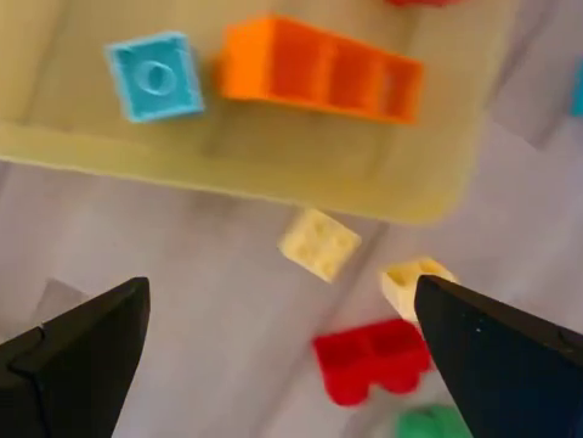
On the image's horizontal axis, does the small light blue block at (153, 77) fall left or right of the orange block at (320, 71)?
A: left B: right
A
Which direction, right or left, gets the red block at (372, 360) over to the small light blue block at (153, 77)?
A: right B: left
B
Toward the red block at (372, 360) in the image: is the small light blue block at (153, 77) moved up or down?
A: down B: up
A
